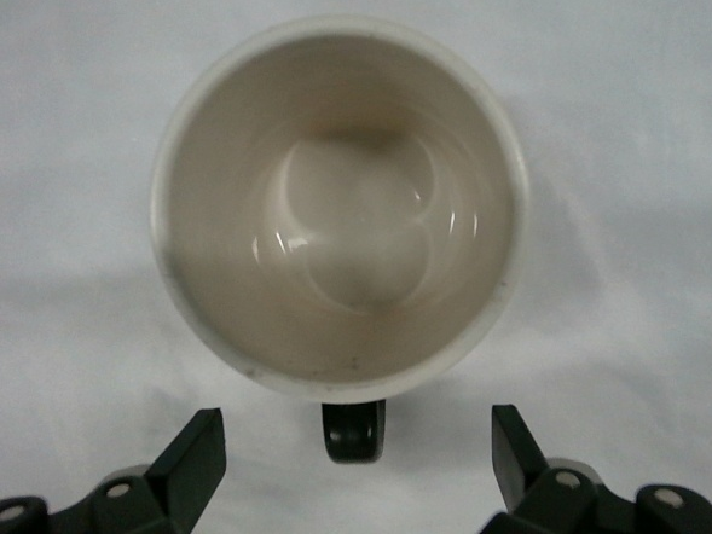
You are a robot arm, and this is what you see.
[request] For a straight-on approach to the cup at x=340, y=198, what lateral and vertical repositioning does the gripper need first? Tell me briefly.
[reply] 0.008 m left and 0.075 m up, roughly.
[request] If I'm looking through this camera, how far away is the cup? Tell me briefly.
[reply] Roughly 0.185 m.
